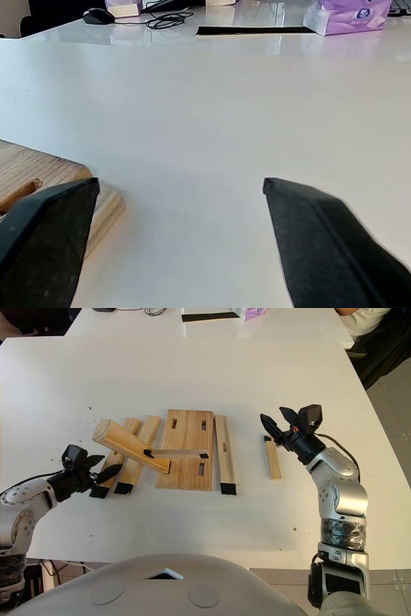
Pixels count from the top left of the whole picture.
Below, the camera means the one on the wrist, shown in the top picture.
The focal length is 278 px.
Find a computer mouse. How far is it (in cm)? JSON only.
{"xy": [98, 15], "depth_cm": 79.8}
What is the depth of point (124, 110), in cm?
36.0
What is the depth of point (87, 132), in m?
0.32
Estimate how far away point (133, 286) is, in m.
0.17
